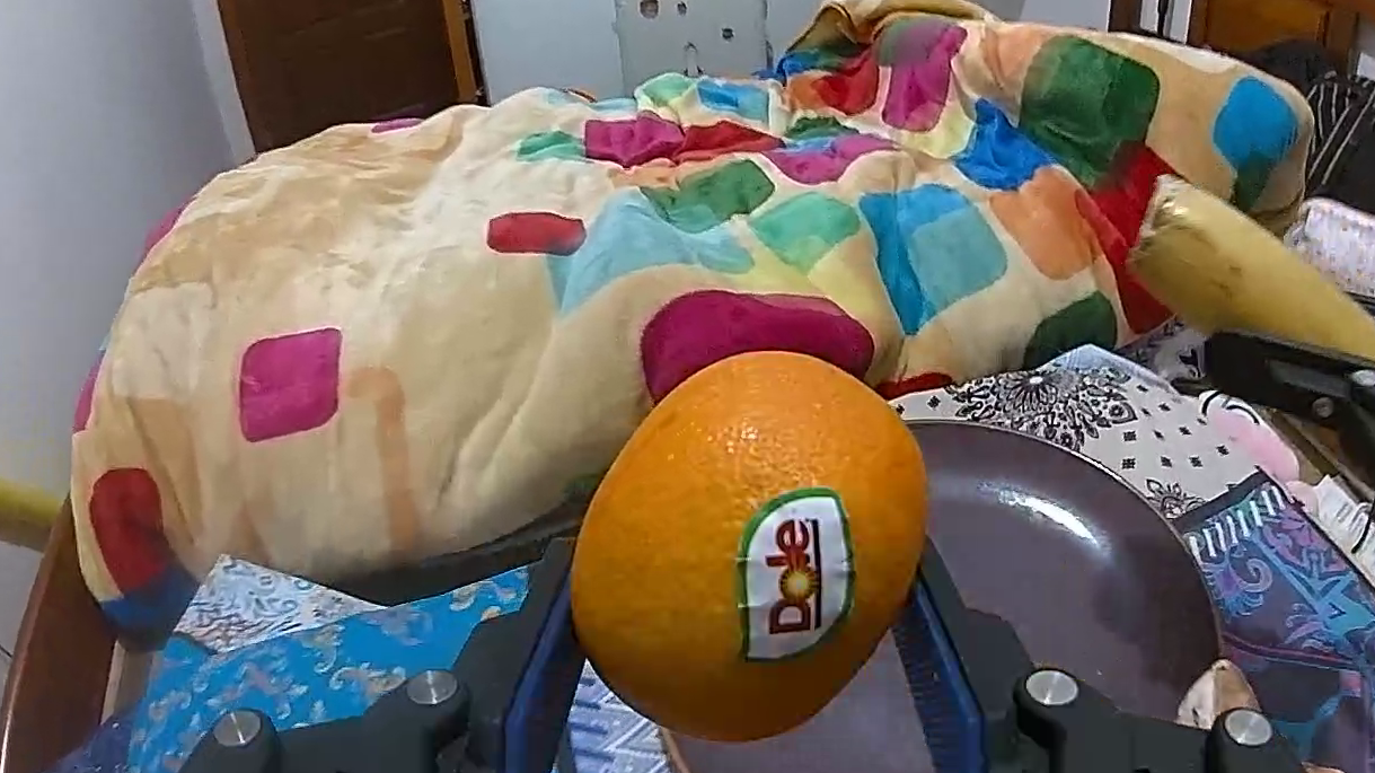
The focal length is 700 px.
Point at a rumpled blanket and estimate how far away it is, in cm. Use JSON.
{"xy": [631, 238], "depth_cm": 48.1}
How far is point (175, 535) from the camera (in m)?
0.41
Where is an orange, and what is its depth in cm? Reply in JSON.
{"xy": [752, 543], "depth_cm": 8.3}
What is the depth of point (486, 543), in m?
0.41
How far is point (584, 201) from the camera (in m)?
0.65
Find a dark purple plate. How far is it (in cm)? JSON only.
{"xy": [1058, 552], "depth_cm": 23.6}
